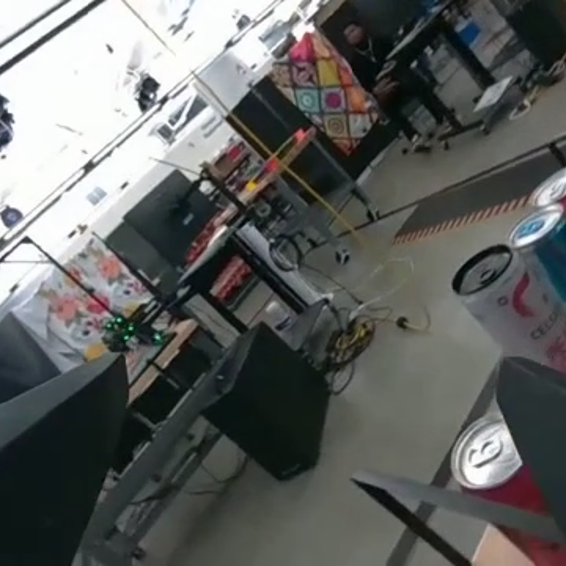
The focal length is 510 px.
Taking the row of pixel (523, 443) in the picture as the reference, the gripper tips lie above it.
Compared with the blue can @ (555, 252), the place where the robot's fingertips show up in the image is lower.
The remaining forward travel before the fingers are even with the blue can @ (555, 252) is 30.2 cm.
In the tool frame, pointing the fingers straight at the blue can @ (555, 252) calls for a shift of 22.3 cm right and 5.8 cm down.
